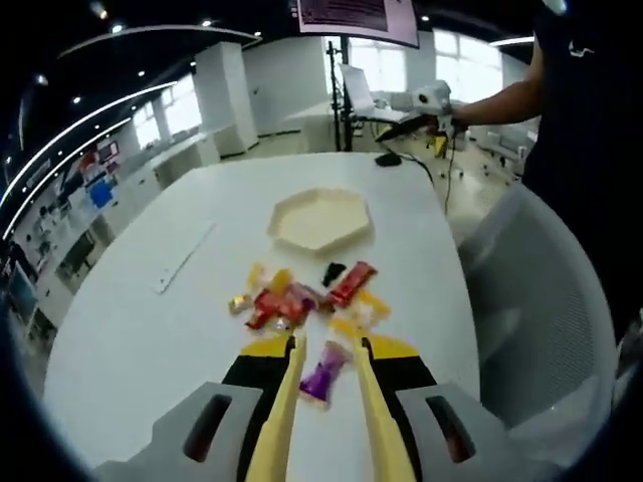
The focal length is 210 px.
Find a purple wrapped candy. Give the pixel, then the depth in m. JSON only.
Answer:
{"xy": [324, 370], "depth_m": 0.214}

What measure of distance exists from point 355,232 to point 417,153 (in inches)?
119.04

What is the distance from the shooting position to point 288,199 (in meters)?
0.487

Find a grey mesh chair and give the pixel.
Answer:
(532, 300)

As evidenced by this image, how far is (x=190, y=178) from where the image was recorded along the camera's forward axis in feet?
2.900

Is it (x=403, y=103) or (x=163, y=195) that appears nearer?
(x=163, y=195)

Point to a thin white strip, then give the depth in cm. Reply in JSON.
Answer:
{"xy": [184, 258], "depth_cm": 41.8}

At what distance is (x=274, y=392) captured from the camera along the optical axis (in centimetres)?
6.1

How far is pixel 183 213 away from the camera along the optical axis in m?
0.593

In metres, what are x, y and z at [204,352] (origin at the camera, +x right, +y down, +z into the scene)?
(-0.189, 0.164, 0.252)

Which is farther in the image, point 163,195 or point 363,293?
point 163,195

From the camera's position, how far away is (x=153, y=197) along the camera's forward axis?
1699 millimetres

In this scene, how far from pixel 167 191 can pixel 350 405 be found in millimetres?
1135

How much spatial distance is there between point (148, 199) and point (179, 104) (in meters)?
3.697

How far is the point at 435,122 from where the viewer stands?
1.216 ft

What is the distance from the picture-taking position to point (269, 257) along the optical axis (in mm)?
393

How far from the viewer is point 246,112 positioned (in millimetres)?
3521

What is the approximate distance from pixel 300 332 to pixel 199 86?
4.928m

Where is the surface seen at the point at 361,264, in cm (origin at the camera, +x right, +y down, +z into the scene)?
(5.3, 3.2, 34.5)

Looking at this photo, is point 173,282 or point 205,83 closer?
point 173,282

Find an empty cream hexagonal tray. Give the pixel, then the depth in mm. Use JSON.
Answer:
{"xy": [319, 219], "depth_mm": 460}
